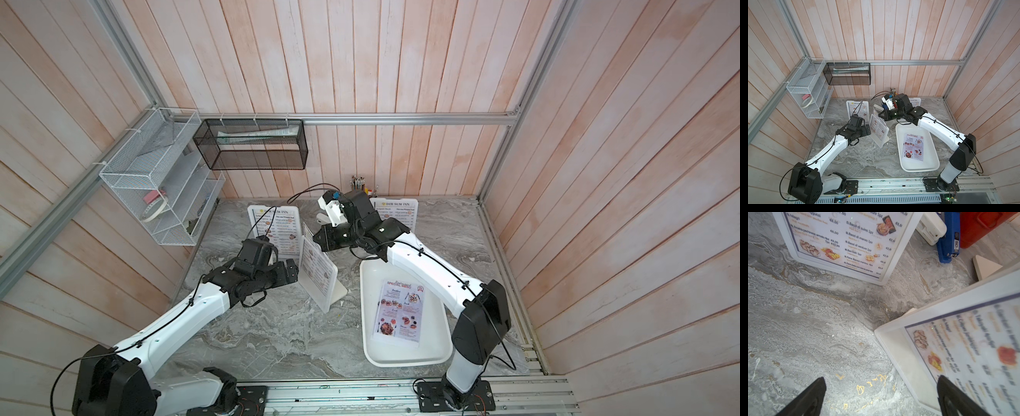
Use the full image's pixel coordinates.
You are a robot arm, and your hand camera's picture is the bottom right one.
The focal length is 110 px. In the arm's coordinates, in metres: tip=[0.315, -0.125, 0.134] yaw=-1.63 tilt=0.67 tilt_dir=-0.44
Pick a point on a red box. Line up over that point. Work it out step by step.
Red box: pixel (982, 227)
Where the gripper would land: (862, 356)
Error right in the picture: about 0.248 m
Error up in the picture: about 0.253 m
Picture right, in the arm's axes = (cos(yaw), sin(yaw)) = (cos(-1.63), sin(-1.63)) = (-0.059, -0.998)
Picture up, in the arm's axes = (-sin(yaw), cos(yaw)) = (0.998, -0.059)
Move = error right * picture right + error up * picture up = 0.248 * (-0.059, -0.998) + 0.253 * (0.998, -0.059) = (0.238, -0.262) m
Target = tip + move = (0.315, -0.125) + (0.238, -0.262) = (0.553, -0.387) m
Length of the move = sqrt(0.238^2 + (-0.262)^2) = 0.354 m
Lined up before the move (within 0.02 m)? 0.354 >= 0.02, so no
